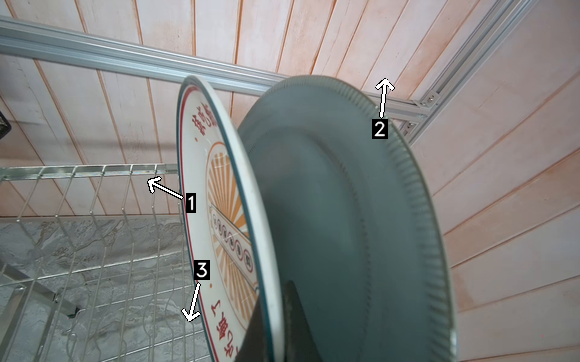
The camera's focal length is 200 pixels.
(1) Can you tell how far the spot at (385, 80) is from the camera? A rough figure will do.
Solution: 42 cm.
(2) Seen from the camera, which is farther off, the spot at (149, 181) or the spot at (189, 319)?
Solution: The spot at (149, 181).
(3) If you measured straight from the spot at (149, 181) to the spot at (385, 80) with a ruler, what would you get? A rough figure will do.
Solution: 56 cm.
